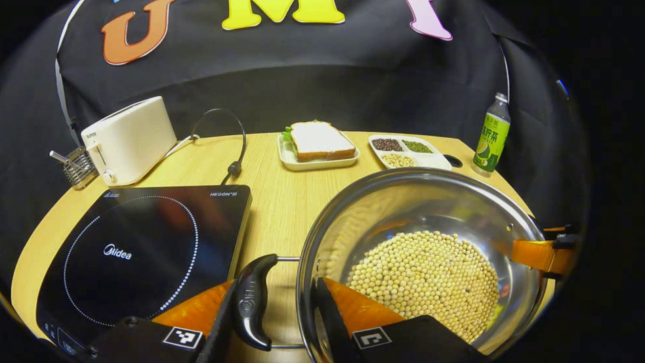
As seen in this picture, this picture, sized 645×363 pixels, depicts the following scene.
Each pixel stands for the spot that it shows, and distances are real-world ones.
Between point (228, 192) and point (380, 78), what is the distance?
550 mm

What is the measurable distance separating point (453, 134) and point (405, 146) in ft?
1.287

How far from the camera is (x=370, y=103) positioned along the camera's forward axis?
1.873 feet

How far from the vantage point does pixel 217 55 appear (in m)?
0.418

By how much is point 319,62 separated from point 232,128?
0.324 metres

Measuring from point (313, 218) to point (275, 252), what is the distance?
72 mm

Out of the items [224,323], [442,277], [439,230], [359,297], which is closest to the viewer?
[224,323]

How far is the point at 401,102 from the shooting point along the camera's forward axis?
58.2cm

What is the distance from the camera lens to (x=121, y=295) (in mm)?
87

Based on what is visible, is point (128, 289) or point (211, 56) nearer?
point (128, 289)

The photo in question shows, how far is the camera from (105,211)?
16.4 cm

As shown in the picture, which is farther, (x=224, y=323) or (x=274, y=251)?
(x=274, y=251)

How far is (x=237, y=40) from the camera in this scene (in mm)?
407

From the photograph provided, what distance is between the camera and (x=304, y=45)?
45.1cm

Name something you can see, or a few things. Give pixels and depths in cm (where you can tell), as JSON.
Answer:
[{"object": "black induction cooktop", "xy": [141, 249], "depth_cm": 13.6}, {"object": "steel pot", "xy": [392, 216], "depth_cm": 22.1}, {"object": "black cable plug", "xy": [235, 166]}, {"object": "green bottle", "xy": [491, 134]}, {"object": "white toaster", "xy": [128, 140], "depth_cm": 25.8}, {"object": "sandwich", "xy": [319, 144], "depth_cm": 36.2}]

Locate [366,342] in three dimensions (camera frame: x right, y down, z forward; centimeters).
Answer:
(2.3, 7.6, 6.3)

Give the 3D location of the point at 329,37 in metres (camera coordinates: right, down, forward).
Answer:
(0.042, -0.444, 0.443)

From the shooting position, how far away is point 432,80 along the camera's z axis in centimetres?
52.5
